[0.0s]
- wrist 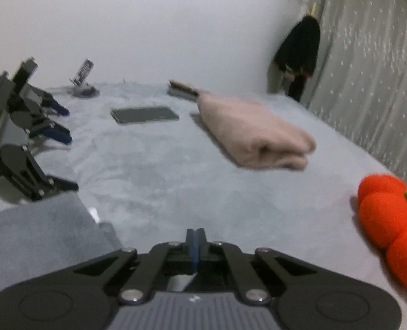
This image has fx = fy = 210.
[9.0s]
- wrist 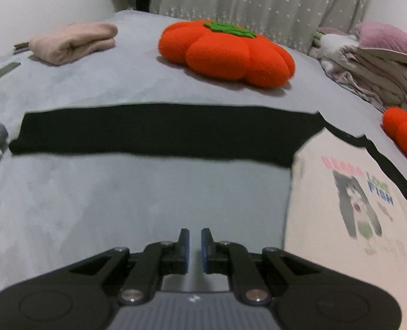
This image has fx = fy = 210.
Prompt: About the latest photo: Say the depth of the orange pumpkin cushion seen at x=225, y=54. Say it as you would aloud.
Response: sixteen inches

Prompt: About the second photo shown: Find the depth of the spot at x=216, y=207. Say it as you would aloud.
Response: nine inches

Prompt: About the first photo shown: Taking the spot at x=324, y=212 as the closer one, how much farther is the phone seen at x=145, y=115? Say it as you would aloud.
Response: six inches

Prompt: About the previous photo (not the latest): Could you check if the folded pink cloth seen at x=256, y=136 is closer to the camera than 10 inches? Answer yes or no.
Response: no

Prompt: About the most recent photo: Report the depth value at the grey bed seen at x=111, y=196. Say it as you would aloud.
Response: eight inches

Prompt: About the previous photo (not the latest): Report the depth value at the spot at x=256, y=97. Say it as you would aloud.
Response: forty-six inches

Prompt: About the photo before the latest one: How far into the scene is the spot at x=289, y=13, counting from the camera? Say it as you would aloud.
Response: seventy inches

